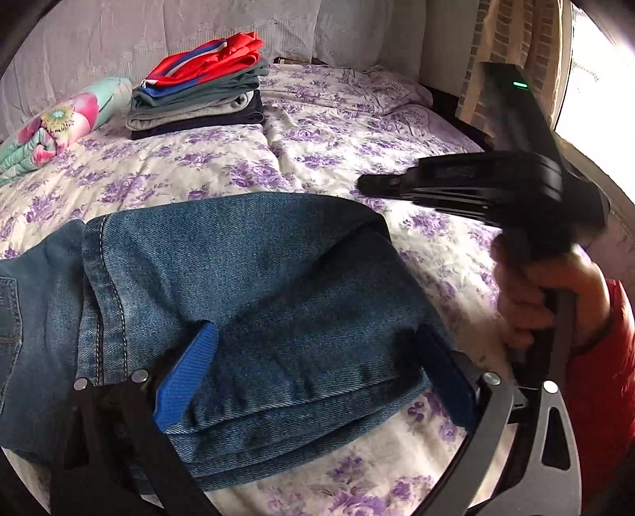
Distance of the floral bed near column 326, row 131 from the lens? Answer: The camera is 37.5 cm from the floral bed near column 326, row 131.
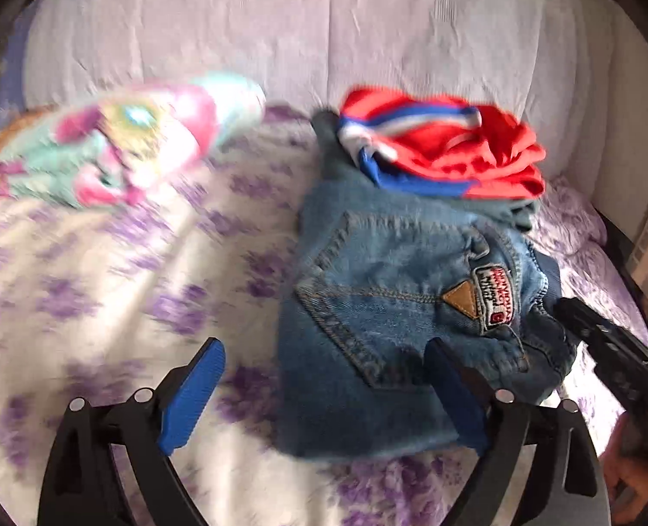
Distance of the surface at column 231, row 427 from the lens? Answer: The camera is 10.8 cm from the surface at column 231, row 427.
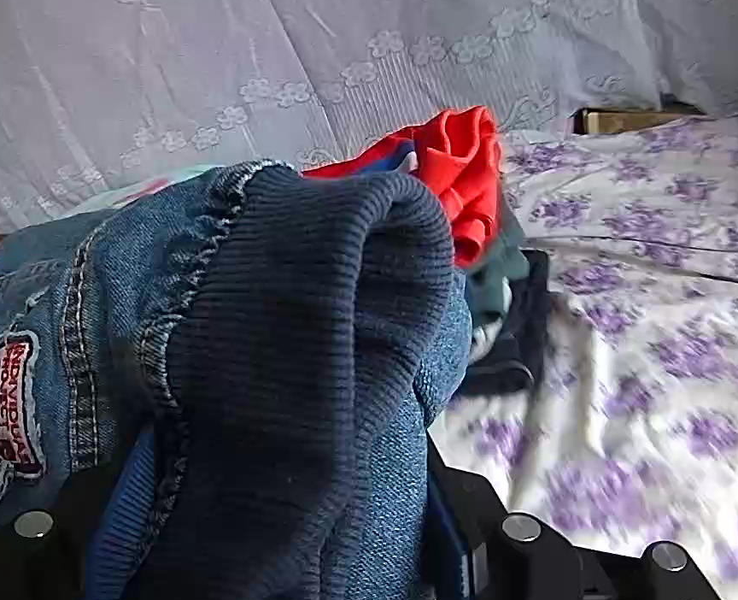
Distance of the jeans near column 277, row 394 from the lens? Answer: The camera is 9.2 cm from the jeans near column 277, row 394.
